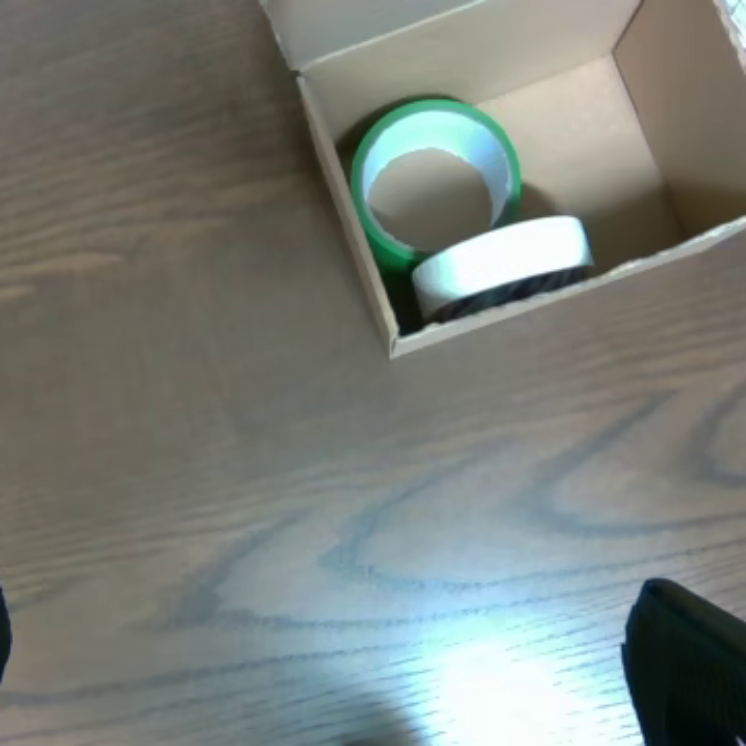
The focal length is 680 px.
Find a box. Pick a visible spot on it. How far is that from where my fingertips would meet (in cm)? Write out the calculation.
Where the fingertips would meet: at (304, 612), depth: about 9.5 cm
Box: at (612, 81), depth: about 40.0 cm
Forward = object depth - fingertip depth = 40.0 - 9.5 = 30.5 cm
Right of the fingertips: about 18.1 cm
Down from the fingertips: about -20.9 cm
Total distance = sqrt(forward^2 + right^2 + down^2) = sqrt(30.5^2 + 18.1^2 + (-20.9)^2) = 41.2 cm
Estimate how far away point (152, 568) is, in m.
0.405
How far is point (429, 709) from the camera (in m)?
0.382
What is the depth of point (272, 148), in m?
0.418
